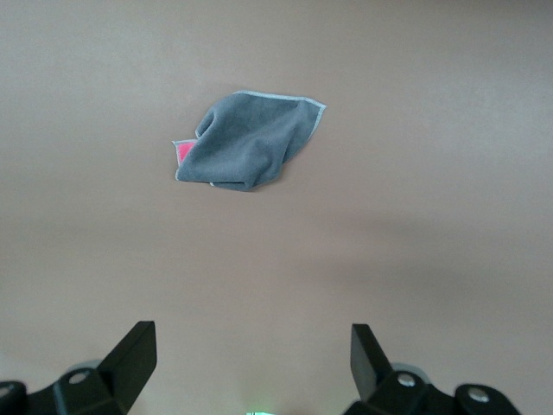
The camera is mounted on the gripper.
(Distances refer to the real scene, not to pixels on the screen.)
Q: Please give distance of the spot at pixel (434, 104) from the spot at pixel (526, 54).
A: approx 0.155 m
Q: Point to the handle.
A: I don't see any handle in this image.
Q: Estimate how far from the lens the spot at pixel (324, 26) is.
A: About 0.517 m.
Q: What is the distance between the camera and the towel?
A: About 0.545 m.
